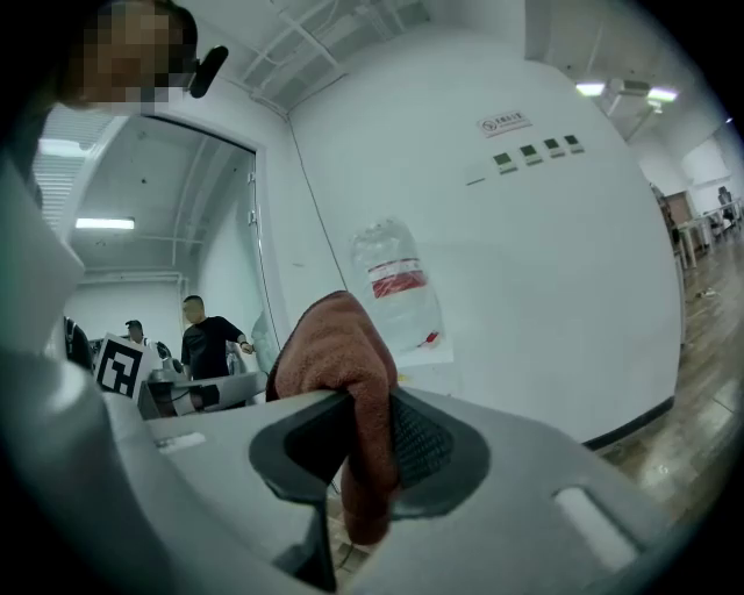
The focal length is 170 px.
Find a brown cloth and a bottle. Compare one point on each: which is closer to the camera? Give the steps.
Brown cloth: at (334, 350), depth ~ 10.1 cm
Bottle: at (396, 294), depth ~ 52.0 cm
Depths: 10.1 < 52.0
Closer: brown cloth
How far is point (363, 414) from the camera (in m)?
0.091
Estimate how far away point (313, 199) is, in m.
0.980
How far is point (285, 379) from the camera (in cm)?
10.2
